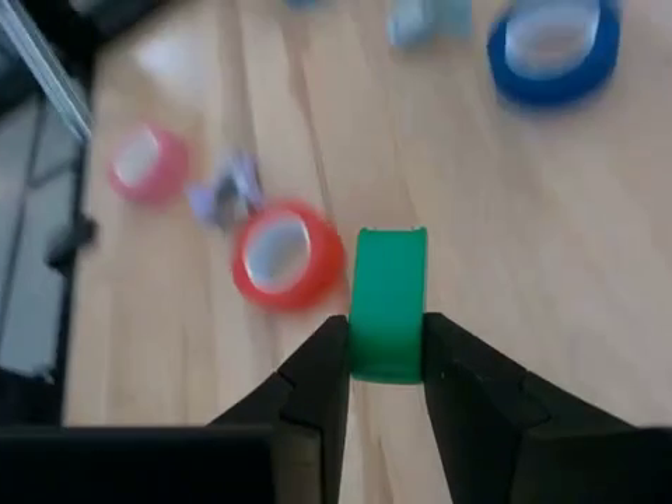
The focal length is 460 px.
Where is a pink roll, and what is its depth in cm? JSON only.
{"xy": [149, 165], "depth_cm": 33.3}
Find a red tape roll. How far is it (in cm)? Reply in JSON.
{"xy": [289, 259], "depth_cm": 25.5}
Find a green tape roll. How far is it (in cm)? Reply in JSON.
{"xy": [391, 251], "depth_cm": 11.2}
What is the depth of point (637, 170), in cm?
20.5
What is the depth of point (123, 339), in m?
0.316
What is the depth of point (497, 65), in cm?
23.1
